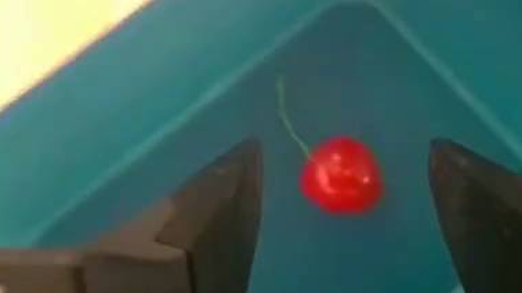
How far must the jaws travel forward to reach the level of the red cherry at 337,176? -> 4.4 cm
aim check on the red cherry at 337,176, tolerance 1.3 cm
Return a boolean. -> false
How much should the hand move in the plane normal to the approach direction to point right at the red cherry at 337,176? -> right: 0.5 cm / down: 2.9 cm
